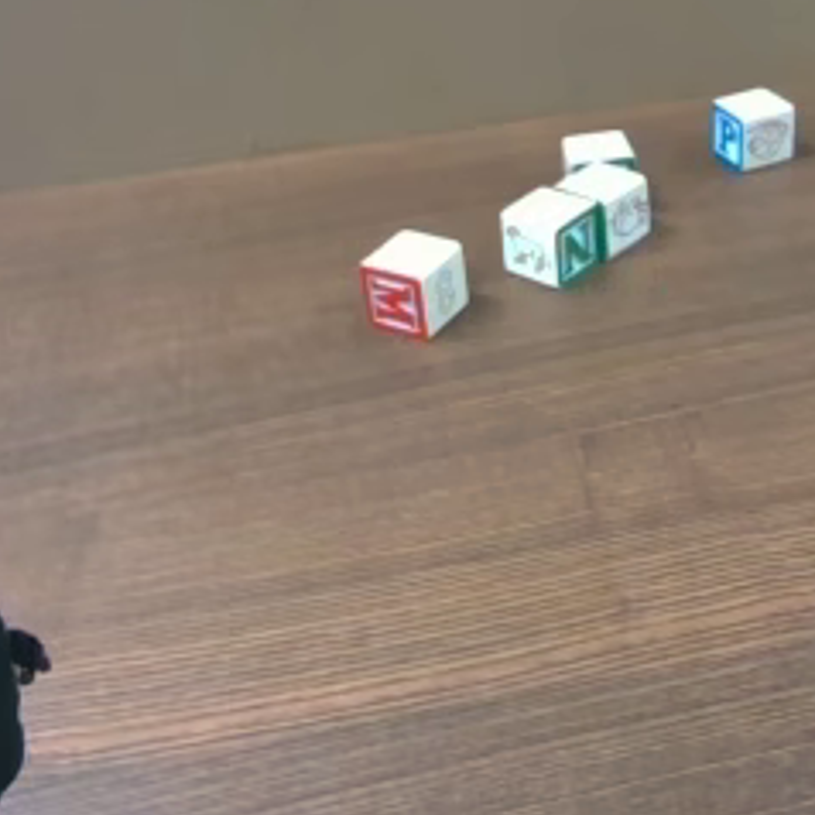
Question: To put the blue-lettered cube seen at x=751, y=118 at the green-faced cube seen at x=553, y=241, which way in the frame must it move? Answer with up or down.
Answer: down

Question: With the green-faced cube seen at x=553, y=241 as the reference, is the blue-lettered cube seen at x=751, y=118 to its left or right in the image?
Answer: right

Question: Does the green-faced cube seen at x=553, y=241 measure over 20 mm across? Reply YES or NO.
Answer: YES

